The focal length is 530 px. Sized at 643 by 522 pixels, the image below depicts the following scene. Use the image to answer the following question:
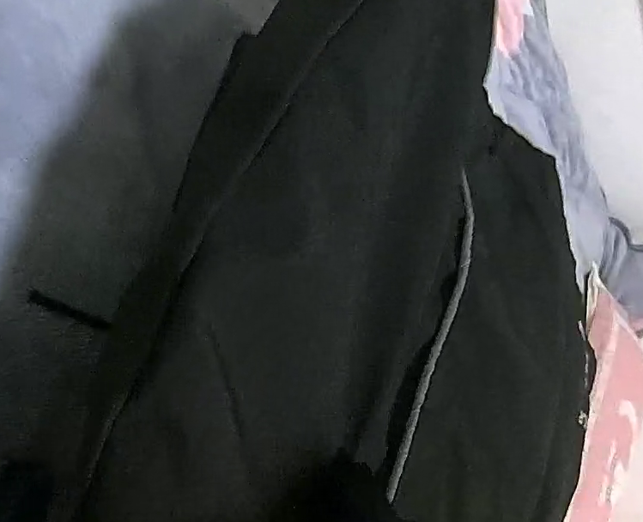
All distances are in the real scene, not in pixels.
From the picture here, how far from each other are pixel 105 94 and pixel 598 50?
2.672 ft

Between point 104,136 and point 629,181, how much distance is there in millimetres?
1039

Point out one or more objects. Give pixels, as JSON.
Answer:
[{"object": "black garment", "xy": [342, 279]}]

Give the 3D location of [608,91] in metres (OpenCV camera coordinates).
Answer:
(0.489, -0.286, 0.751)

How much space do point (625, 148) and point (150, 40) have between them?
94.8 centimetres

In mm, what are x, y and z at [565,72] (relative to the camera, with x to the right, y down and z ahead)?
(375, -282, 692)

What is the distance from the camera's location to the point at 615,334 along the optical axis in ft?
2.840

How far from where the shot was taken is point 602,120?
812mm

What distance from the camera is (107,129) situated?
0.381 ft

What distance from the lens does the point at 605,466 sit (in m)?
0.809

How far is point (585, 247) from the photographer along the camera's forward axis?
86.6 centimetres

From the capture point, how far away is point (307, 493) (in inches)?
4.33

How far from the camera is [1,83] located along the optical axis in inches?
3.62

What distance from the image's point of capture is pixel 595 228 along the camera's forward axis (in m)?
0.889
